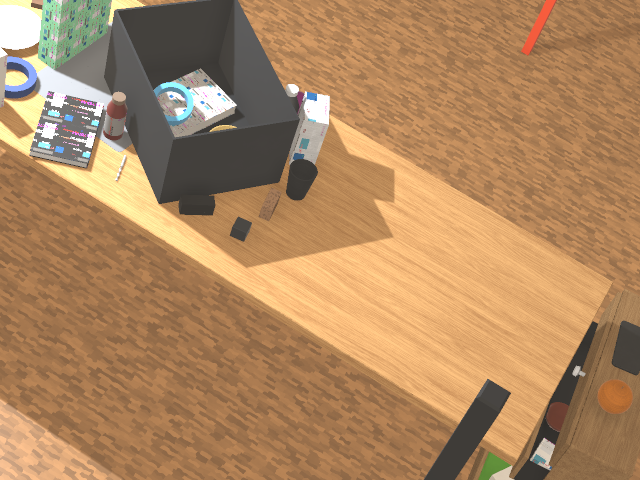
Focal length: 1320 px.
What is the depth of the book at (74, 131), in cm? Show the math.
Physical size ≈ 13.3 cm
Opposite edges: (38, 122), (95, 137)
Size in the image = √((95 - 38)² + (137 - 122)²) = 59 px
Depth = focal length × physical size / size in the image = 1320 × 13.3 / 59 = 297.6 cm
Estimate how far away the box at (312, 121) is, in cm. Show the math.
Physical size ≈ 15.6 cm
Opposite edges: (304, 158), (318, 94)
Size in the image = √((318 - 304)² + (158 - 94)²) = 66 px
Depth = focal length × physical size / size in the image = 1320 × 15.6 / 66 = 312.0 cm
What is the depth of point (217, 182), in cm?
298.3
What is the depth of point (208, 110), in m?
3.13
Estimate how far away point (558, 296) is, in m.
3.07
